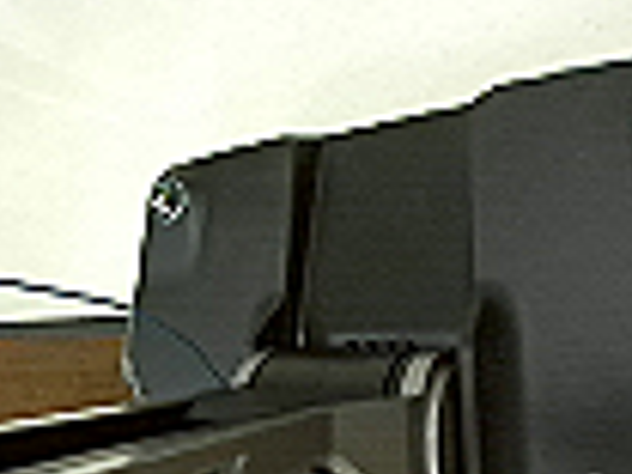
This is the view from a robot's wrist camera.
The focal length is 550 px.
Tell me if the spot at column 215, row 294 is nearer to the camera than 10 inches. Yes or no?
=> No
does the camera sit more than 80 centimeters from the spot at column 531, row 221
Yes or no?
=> No
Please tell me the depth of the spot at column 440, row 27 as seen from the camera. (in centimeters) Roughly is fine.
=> Approximately 83 centimeters
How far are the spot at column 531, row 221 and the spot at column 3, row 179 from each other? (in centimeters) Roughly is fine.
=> Approximately 134 centimeters
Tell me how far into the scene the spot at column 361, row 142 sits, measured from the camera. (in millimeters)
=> Approximately 614 millimeters
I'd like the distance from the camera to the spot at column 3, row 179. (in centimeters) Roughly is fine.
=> Approximately 138 centimeters
